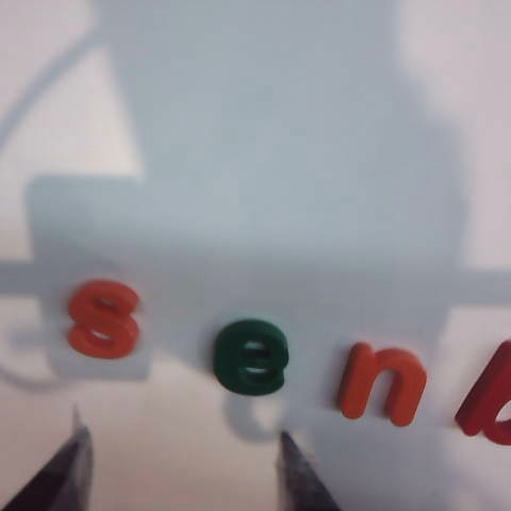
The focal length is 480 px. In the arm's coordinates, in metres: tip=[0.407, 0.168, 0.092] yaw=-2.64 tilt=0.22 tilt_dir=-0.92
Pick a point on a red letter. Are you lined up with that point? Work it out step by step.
Red letter: pixel (501, 382)
Going straight down, the gripper lands at: (206, 323)
Gap right in the image ≈ 0.087 m
Gap up in the image ≈ -0.014 m
Image right, in the arm's axes = (cos(yaw), sin(yaw)) = (cos(-2.64), sin(-2.64)) = (-0.877, -0.481)
Image up, in the arm's axes = (-sin(yaw), cos(yaw)) = (0.481, -0.877)
Move = gap right · image right + gap up · image up = 0.087 · (-0.877, -0.481) + (-0.014) · (0.481, -0.877) = (-0.083, -0.030) m
Target = tip + move = (0.407, 0.168) + (-0.083, -0.030) = (0.324, 0.138) m
Distance to move = √((-0.083)² + (-0.030)²) = 0.088 m
Lined up (within 0.02 m)? 0.088 ≥ 0.02, so no
